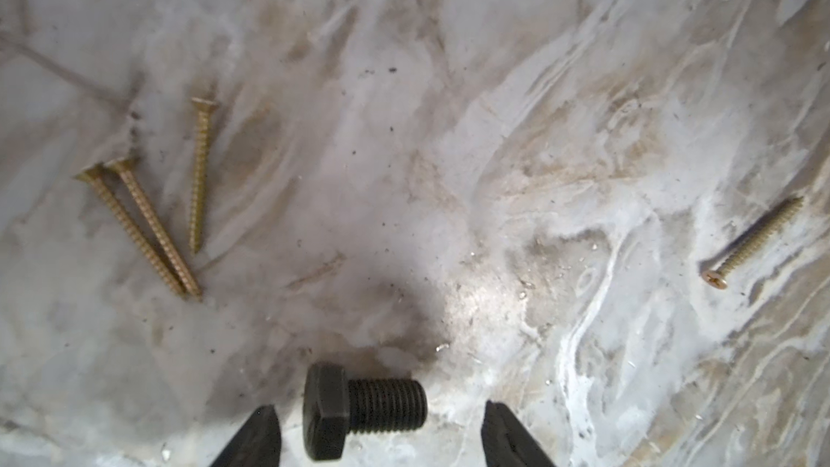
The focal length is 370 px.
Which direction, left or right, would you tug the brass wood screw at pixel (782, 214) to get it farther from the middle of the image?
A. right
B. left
A
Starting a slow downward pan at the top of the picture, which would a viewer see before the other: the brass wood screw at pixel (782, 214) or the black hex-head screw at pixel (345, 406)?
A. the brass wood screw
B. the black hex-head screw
A
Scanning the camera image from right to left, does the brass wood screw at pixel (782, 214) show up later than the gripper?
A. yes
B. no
B
